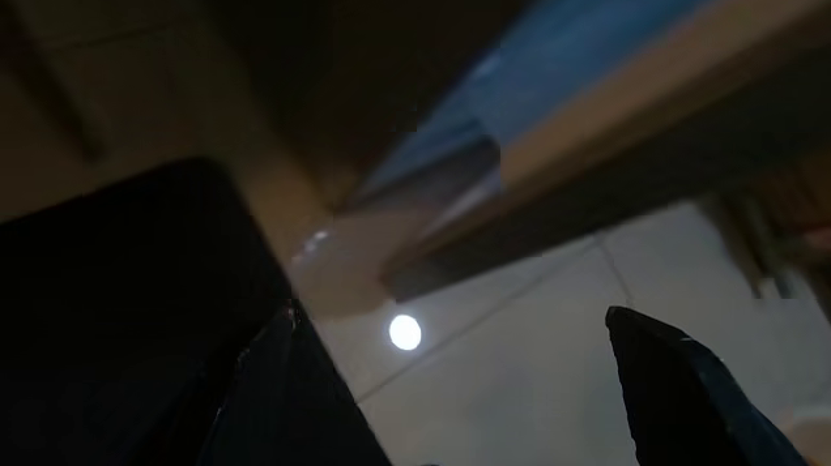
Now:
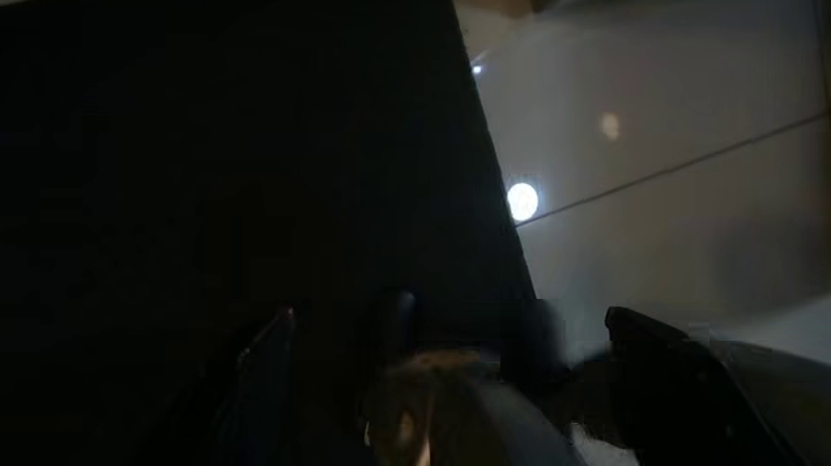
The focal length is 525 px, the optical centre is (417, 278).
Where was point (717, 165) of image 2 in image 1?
[525, 302]
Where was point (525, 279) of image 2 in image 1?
[380, 456]
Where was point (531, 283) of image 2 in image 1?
[386, 458]
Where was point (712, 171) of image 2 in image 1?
[522, 309]
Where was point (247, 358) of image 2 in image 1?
on the gripper
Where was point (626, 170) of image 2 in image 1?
[446, 328]
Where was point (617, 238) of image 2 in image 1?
[457, 391]
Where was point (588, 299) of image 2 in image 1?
[447, 457]
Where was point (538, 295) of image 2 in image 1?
out of view
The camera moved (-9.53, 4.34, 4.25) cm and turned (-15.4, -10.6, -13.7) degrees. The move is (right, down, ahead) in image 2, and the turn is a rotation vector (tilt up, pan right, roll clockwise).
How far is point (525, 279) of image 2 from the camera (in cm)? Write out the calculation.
In image 1: (380, 456)
Lens distortion: small
With the camera's turn undone = (380, 456) rotated by (15.4, 10.6, 13.7) degrees = (454, 308)
Shift in x = 454 - 525 = -71 px
Pixels from centre = 454 - 417 = 37 px
Depth = (focal length × move right - pixels from centre × move ahead) / shift = (525 × (-9.53) - 37 × 4.25) / (-71) = (-5003.25 - 157.25) / (-71) = -5160.5 / (-71) = 72.7 cm
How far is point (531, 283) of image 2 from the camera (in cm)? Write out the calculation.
In image 1: (386, 458)
Lens distortion: small
With the camera's turn undone = (386, 458) rotated by (15.4, 10.6, 13.7) degrees = (459, 311)
Shift in x = 459 - 531 = -72 px
Pixels from centre = 459 - 417 = 42 px
Depth = (focal length × move right - pixels from centre × move ahead) / shift = (525 × (-9.53) - 42 × 4.25) / (-72) = (-5003.25 - 178.5) / (-72) = -5181.75 / (-72) = 72.0 cm
